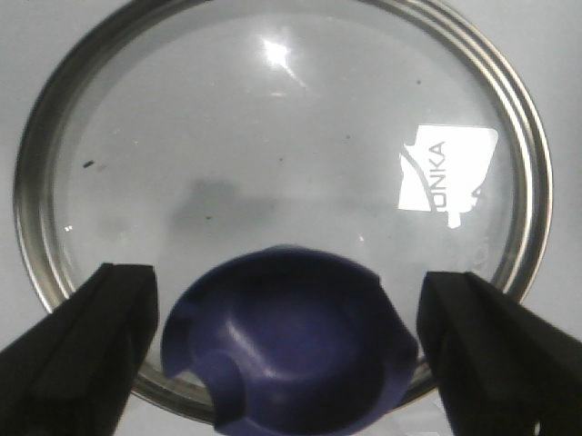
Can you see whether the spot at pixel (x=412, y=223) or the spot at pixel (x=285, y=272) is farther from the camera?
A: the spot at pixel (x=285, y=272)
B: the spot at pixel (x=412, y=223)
B
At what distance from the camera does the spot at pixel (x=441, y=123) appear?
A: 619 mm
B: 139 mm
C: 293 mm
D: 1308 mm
B
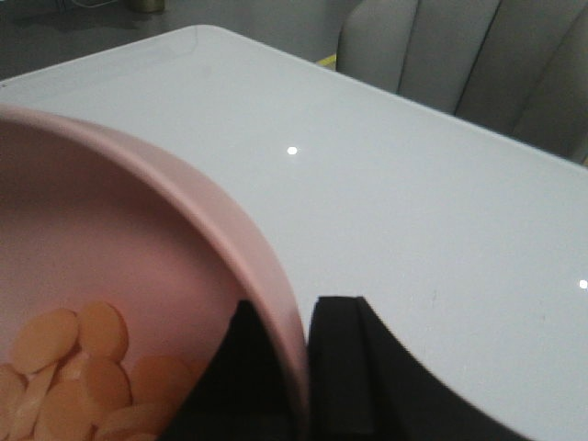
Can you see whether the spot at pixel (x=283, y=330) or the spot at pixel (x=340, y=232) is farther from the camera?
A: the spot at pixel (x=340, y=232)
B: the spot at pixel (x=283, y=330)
A
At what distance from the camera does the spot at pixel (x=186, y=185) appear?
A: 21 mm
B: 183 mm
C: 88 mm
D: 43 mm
C
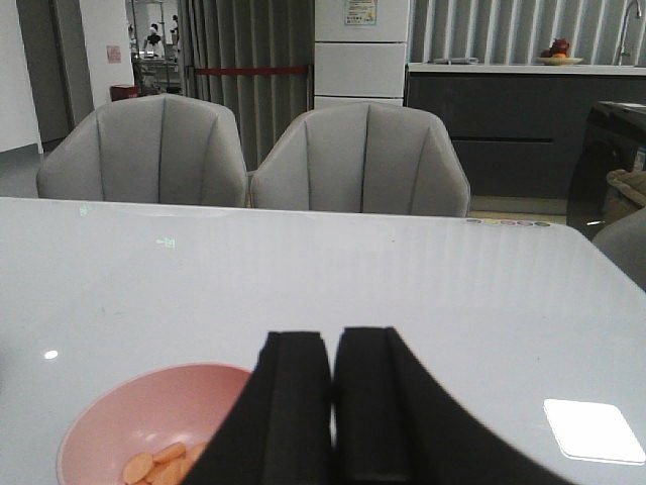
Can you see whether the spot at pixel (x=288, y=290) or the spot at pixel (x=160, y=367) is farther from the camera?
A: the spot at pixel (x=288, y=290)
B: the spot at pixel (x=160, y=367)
A
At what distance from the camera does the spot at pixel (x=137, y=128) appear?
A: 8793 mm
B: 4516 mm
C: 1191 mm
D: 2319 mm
C
